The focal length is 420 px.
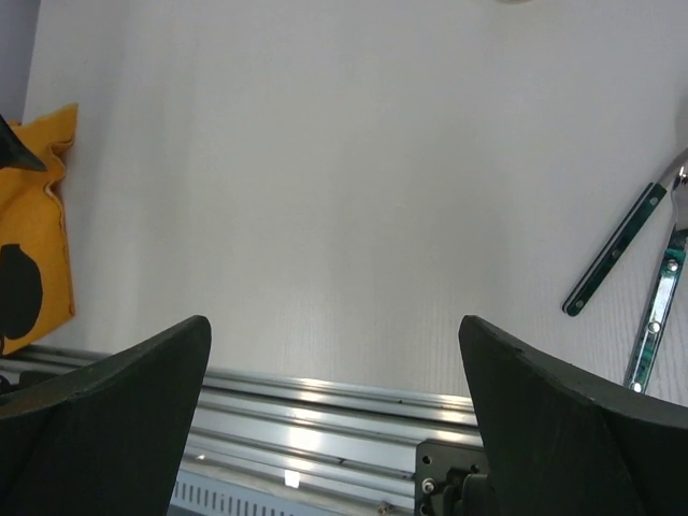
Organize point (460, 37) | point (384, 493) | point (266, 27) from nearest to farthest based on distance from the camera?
point (384, 493) → point (460, 37) → point (266, 27)

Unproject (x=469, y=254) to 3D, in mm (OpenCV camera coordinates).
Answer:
(111, -7, 372)

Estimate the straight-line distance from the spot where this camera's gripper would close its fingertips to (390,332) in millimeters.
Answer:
254

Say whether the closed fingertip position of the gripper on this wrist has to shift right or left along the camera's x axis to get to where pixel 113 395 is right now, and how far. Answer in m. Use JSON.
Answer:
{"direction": "left", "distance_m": 0.043}

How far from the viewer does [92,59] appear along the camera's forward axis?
668mm

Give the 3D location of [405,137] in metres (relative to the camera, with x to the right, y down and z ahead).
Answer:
(0.061, -0.122, 0.412)

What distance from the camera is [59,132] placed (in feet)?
2.176

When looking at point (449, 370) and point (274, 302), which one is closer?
point (449, 370)

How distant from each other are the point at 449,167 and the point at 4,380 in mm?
726

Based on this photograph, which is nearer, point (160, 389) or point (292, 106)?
point (160, 389)

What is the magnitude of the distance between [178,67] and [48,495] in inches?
24.25

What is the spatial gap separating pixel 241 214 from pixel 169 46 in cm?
29.7

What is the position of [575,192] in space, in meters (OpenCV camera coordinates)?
(0.190, -0.056, 0.342)

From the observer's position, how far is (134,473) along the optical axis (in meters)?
0.094

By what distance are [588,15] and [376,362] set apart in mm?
356

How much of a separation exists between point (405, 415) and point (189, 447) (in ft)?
0.862

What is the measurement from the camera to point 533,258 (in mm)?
349

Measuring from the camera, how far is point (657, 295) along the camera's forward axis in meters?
0.308

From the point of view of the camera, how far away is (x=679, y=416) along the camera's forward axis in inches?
2.53

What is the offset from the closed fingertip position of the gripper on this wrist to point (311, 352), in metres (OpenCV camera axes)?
(-0.029, 0.072, 0.279)

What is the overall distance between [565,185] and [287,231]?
0.271 metres

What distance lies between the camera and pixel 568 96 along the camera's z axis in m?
0.354

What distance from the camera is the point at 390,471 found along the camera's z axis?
37.8 centimetres

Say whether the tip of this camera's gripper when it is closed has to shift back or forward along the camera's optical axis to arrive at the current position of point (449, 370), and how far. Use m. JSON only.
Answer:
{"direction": "forward", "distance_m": 0.218}

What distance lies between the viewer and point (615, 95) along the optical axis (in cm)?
33.9

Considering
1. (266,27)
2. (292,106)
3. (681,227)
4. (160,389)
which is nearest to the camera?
(160,389)
